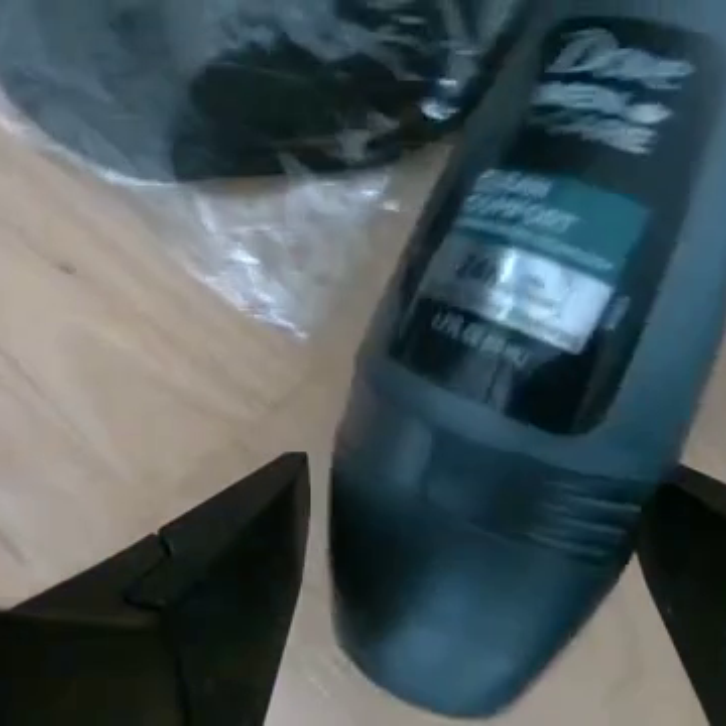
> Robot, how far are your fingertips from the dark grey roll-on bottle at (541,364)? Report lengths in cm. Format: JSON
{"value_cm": 4.2}
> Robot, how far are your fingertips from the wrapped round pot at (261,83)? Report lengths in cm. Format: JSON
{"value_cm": 7.4}
